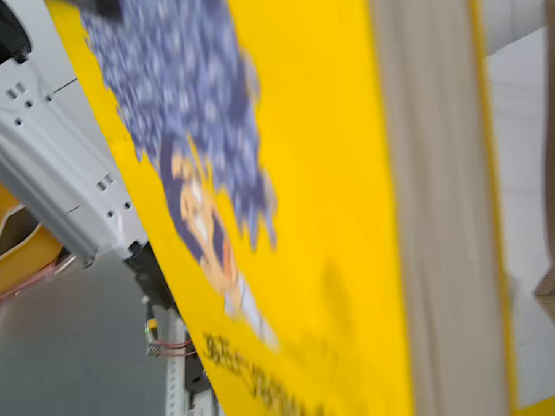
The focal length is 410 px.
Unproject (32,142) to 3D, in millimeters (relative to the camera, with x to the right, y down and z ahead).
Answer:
(-222, -54, 381)

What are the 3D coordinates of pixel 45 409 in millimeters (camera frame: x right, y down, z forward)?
(-312, 254, 542)

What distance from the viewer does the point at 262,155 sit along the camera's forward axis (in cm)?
6.5

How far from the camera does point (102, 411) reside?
49.5 cm

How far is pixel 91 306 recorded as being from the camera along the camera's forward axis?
2.179 ft

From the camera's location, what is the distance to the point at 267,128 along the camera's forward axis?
0.06 metres

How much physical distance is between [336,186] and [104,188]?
391mm

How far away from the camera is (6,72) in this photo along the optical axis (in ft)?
1.20

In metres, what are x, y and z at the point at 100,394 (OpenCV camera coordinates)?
(-0.226, 0.223, 0.517)

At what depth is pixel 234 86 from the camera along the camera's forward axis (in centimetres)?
6.6

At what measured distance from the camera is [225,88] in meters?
0.07

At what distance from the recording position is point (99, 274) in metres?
0.72

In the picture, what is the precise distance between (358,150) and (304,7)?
0.052 feet

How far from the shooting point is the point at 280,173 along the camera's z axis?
6.3 cm
